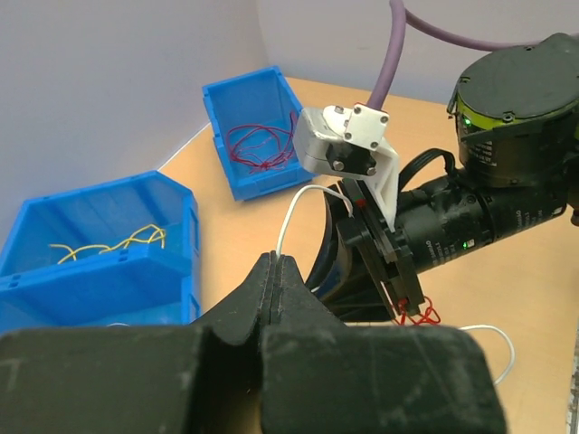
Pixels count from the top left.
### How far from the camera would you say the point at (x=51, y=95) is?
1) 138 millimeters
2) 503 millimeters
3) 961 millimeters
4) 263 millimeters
2)

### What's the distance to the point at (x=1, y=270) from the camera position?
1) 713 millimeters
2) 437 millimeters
2)

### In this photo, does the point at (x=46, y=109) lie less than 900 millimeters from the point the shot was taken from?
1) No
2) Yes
2)

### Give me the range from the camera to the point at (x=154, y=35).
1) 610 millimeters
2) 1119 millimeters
1)

